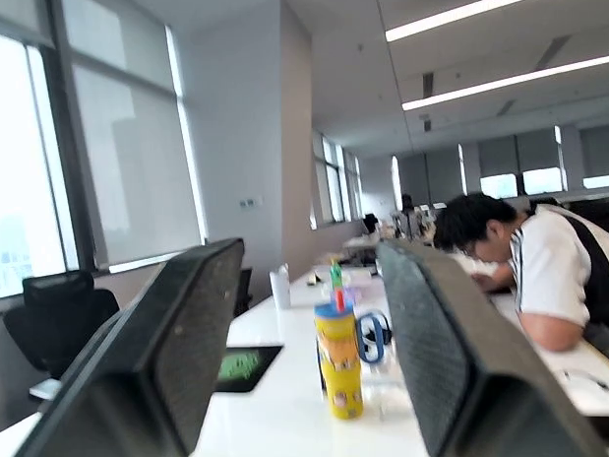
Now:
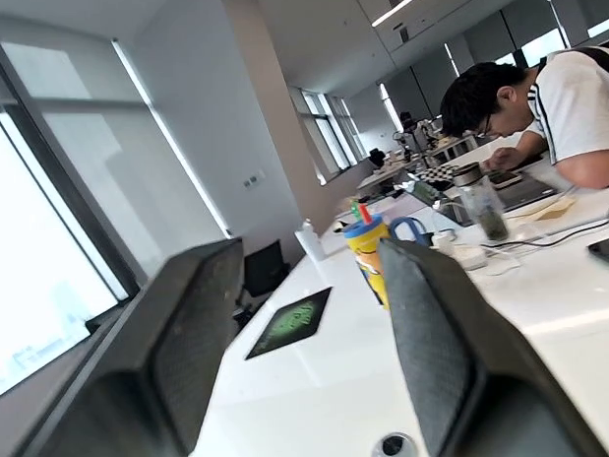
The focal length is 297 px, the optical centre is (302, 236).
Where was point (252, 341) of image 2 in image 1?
hidden
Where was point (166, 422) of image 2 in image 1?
on the gripper
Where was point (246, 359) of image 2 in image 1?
hidden
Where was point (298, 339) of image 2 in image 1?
[231, 391]
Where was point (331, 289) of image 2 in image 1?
[281, 348]
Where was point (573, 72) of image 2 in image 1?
[554, 235]
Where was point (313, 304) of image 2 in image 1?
[259, 357]
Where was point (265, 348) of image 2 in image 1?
hidden
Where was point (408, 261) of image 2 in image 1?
on the gripper
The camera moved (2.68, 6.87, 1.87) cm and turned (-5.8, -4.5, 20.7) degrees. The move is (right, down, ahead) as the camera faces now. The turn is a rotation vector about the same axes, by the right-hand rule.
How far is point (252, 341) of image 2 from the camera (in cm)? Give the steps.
In image 1: hidden, so can't triangulate
Depth by eye ≈ 90.3 cm
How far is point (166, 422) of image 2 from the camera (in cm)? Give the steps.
In image 1: it moves with the camera, so can't triangulate
Depth by eye ≈ 6.4 cm
